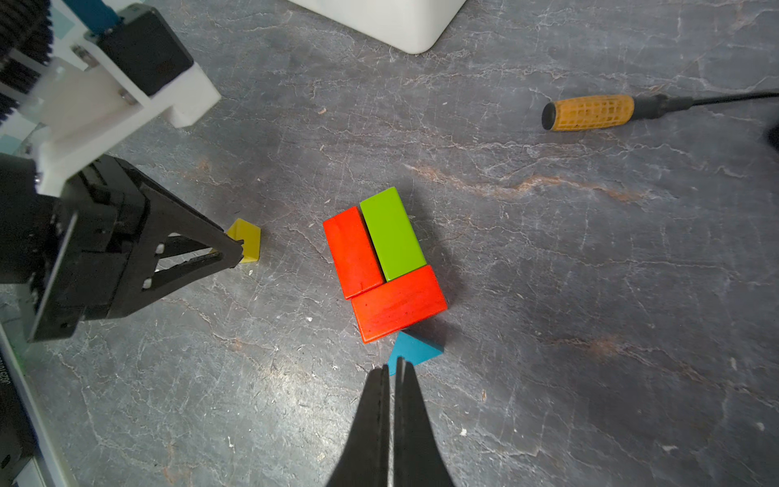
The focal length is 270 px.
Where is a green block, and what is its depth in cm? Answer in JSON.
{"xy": [396, 244], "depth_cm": 19.3}
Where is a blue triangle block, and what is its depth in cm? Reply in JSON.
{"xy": [418, 350], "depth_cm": 17.2}
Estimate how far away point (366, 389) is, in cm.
8.1
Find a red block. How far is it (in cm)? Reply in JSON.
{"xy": [407, 300], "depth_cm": 18.1}
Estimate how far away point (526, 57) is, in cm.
24.4
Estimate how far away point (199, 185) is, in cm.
28.9
